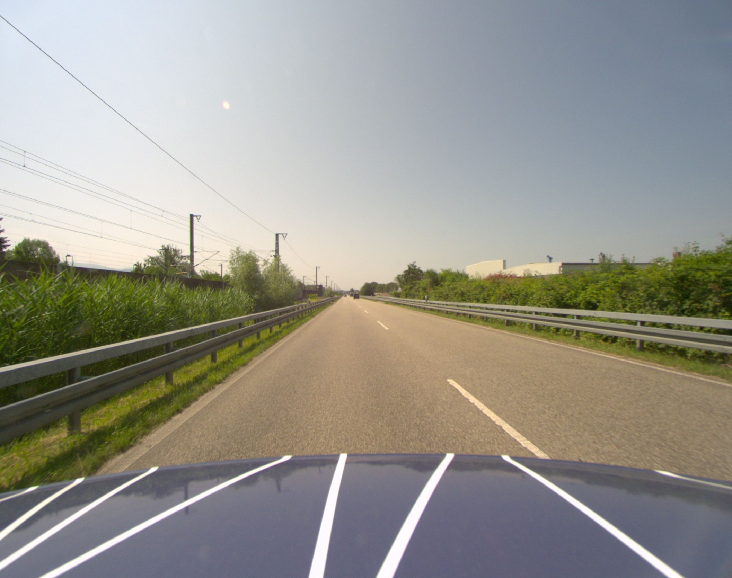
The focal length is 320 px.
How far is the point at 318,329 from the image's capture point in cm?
1487

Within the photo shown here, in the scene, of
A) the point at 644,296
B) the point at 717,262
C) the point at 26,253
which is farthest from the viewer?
the point at 26,253

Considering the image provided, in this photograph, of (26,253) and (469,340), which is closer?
(469,340)

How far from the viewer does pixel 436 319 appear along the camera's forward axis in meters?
18.5

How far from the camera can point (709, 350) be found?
6038mm

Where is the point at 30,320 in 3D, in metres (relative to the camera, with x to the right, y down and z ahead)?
(-5.28, 0.49, 4.59)

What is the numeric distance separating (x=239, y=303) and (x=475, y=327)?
10.8 meters

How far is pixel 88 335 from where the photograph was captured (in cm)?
535

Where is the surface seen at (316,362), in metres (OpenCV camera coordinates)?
(-1.24, 1.81, 7.68)

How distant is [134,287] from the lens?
7.66 meters

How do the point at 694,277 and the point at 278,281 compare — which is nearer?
the point at 694,277

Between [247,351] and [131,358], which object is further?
[247,351]

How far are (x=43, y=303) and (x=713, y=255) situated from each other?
16733 millimetres

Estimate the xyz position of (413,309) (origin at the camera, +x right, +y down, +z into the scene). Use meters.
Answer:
(4.08, 1.85, 28.41)

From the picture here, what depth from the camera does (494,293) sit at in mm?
18161

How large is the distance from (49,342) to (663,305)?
44.6 ft

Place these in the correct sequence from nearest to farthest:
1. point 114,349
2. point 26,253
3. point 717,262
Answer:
point 114,349, point 717,262, point 26,253

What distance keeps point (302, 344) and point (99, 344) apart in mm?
5607

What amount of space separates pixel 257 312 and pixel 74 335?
45.8 feet

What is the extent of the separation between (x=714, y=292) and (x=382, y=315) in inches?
659

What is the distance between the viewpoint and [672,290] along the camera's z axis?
829 cm

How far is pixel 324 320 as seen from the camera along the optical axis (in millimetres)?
20096

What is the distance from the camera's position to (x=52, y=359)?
16.0ft
